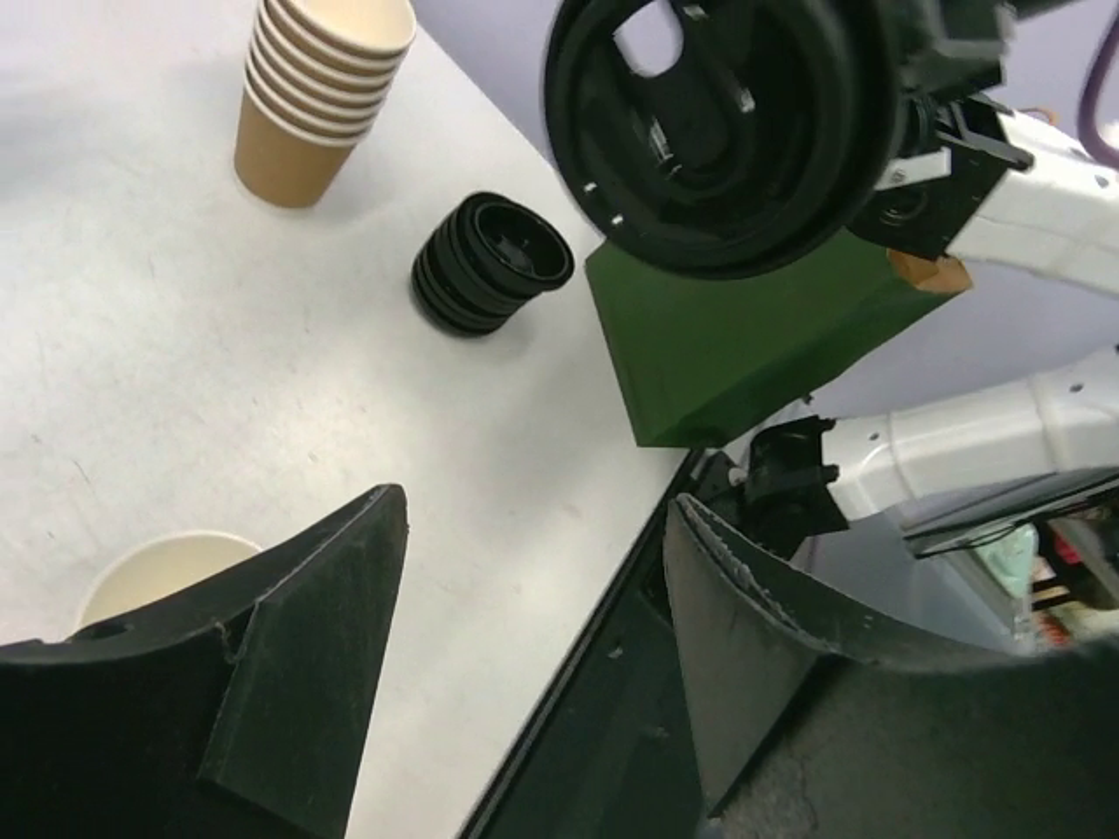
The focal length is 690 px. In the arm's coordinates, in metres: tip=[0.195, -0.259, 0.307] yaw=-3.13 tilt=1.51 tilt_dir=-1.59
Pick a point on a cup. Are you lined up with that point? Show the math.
Cup: pixel (180, 560)
Where the gripper would land, going straight down: (224, 729)
Gap right in the picture ≈ -0.049 m
Gap up in the picture ≈ 0.063 m
Picture right, in the arm's axes = (cos(yaw), sin(yaw)) = (cos(-3.13), sin(-3.13)) = (-1.000, -0.012)
Picture up, in the arm's axes = (-sin(yaw), cos(yaw)) = (0.012, -1.000)
Move = gap right × picture right + gap up × picture up = -0.049 × (-1.000, -0.012) + 0.063 × (0.012, -1.000) = (0.050, -0.062) m
New position = tip + move = (0.195, -0.259) + (0.050, -0.062) = (0.245, -0.321) m
Distance to move = √(0.050² + (-0.062)²) = 0.080 m
Lined up (within 0.02 m)? 0.080 ≥ 0.02, so no
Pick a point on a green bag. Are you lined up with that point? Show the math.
Green bag: pixel (712, 357)
Where the gripper would land, going straight down: (224, 729)
Gap right in the picture ≈ 0.265 m
Gap up in the picture ≈ 0.297 m
Picture right, in the arm's axes = (cos(yaw), sin(yaw)) = (cos(-3.13), sin(-3.13)) = (-1.000, -0.012)
Picture up, in the arm's axes = (-sin(yaw), cos(yaw)) = (0.012, -1.000)
Move = gap right × picture right + gap up × picture up = 0.265 × (-1.000, -0.012) + 0.297 × (0.012, -1.000) = (-0.261, -0.300) m
New position = tip + move = (0.195, -0.259) + (-0.261, -0.300) = (-0.066, -0.559) m
Distance to move = √((-0.261)² + (-0.300)²) = 0.398 m
Lined up (within 0.02 m)? 0.398 ≥ 0.02, so no
